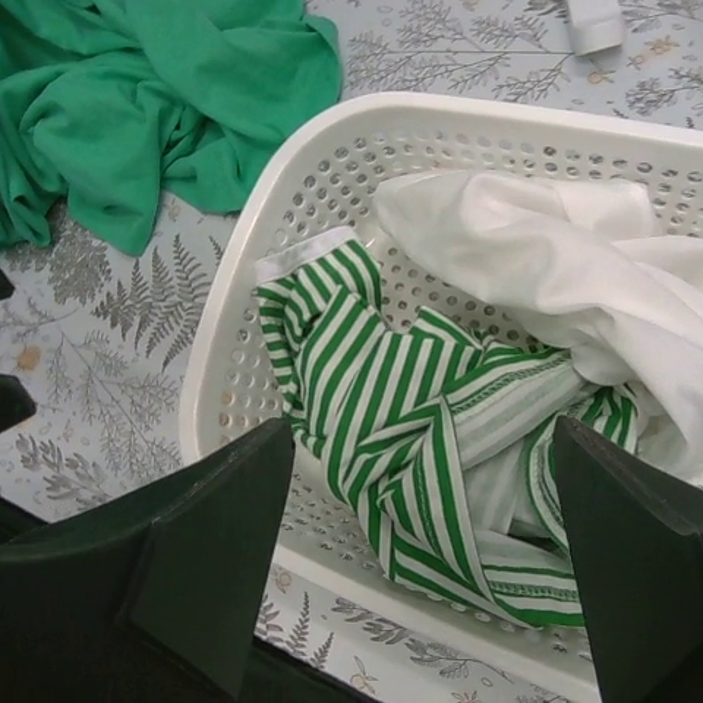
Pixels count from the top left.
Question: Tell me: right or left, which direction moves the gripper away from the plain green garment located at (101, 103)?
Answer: Right.

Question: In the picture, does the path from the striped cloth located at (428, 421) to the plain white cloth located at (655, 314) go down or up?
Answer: Up.

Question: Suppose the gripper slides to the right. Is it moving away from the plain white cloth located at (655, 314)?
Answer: No.

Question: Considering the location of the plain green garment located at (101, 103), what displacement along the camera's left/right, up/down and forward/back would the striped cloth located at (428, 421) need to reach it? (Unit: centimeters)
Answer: 22.7 cm left, 20.5 cm up and 14.4 cm forward.

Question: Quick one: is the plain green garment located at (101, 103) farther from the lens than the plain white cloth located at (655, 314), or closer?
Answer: Farther.

